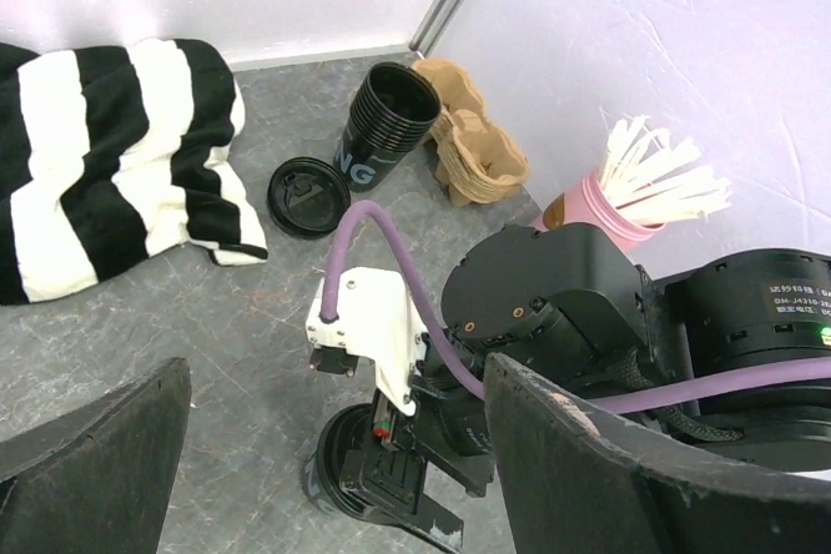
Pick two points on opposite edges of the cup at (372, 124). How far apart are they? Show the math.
Physical size ≈ 7.9 cm
Edge pixels: (350, 112), (413, 147)
Size in the image = √((413 - 350)² + (147 - 112)²) = 72 px
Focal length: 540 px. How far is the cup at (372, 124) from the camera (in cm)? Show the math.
Distance = focal length × physical size / size in the image = 540 × 7.9 / 72 = 59.2 cm
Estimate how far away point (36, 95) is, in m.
0.495
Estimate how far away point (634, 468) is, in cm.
7.5
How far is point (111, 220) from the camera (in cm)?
47.7
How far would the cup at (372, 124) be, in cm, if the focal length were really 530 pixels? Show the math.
Distance = focal length × physical size / size in the image = 530 × 7.9 / 72 = 58.2 cm
